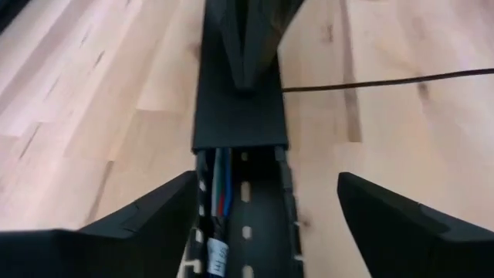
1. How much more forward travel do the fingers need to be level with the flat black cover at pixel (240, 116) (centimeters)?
About 2.9 cm
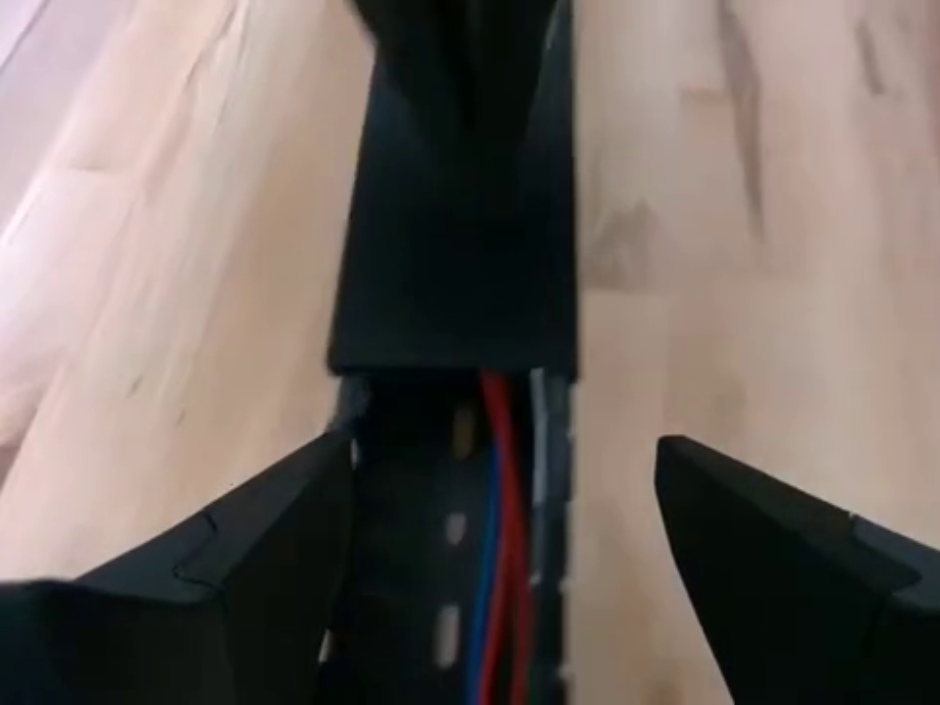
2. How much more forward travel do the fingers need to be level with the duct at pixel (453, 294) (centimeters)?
About 3.2 cm
